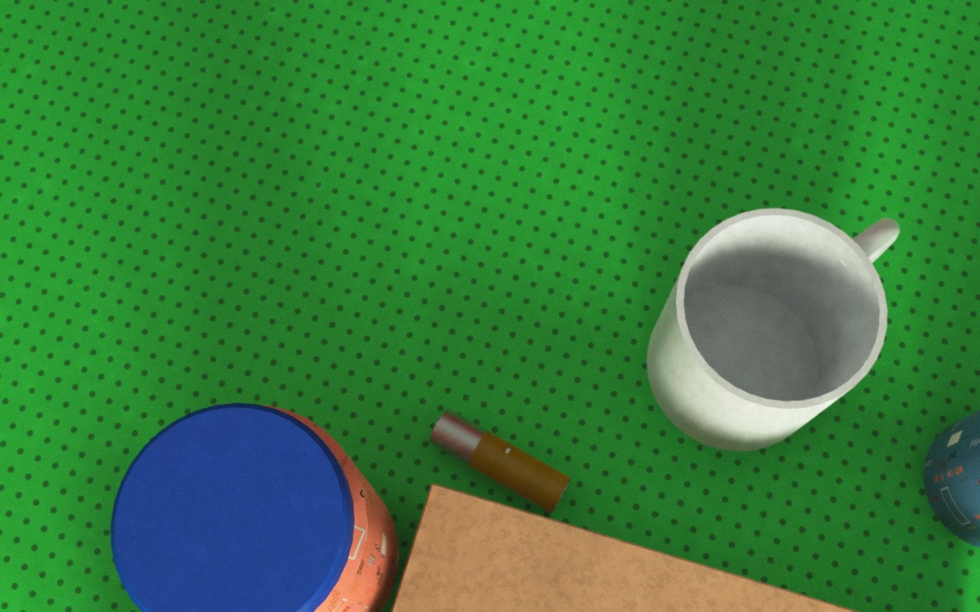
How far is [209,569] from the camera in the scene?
1.185ft

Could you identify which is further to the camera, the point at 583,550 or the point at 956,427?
the point at 956,427

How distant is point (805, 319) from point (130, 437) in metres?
0.323

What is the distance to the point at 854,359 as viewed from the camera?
46.7cm

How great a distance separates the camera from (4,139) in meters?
0.573

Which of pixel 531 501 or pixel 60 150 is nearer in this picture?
pixel 531 501

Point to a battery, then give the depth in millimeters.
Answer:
[499,460], 504 millimeters

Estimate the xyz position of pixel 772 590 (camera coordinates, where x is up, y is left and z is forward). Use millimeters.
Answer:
(-111, -110, 438)

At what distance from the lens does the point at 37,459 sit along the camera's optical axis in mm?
524

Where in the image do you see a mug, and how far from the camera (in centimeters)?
(768, 327), 53.6 centimeters

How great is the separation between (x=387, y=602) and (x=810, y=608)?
18.4 cm

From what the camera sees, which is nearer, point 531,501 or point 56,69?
point 531,501

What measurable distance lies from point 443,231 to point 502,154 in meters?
0.051

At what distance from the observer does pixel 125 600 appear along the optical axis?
0.505 m

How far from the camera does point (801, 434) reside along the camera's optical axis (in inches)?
20.64

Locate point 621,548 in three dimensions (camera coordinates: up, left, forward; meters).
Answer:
(-0.096, -0.052, 0.444)

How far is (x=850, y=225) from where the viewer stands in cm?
55.5

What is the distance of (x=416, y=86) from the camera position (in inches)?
22.84

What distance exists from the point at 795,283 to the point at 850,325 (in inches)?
1.59
